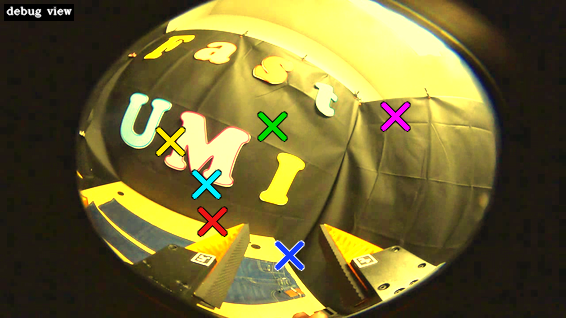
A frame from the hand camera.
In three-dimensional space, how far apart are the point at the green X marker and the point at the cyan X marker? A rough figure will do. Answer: Close to 45cm.
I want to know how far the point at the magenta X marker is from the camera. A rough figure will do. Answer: The point at the magenta X marker sits about 65cm away.
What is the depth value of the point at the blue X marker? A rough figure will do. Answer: Estimated at 80cm.
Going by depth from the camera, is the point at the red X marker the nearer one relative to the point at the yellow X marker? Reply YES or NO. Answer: NO
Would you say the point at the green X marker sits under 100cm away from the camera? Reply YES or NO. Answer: YES
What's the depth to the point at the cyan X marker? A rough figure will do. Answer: 58cm.
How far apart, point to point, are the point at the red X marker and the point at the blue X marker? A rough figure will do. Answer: Around 61cm.
